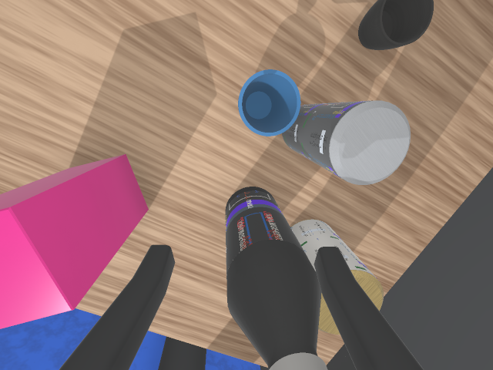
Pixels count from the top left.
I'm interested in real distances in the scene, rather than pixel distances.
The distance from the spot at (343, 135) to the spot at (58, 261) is 19 centimeters.
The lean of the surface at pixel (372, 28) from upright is 4 degrees.
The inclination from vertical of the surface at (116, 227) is 0 degrees.
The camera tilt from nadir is 19 degrees.
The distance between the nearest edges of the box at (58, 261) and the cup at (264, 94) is 13 centimeters.
